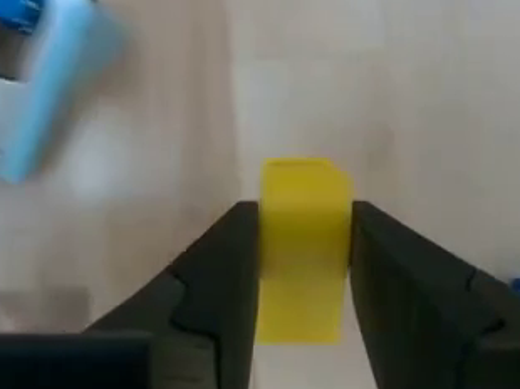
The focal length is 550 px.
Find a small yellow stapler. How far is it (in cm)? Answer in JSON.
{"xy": [302, 243], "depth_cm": 10.1}
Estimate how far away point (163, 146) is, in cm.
15.1
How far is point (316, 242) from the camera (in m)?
0.101
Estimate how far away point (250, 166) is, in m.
0.151
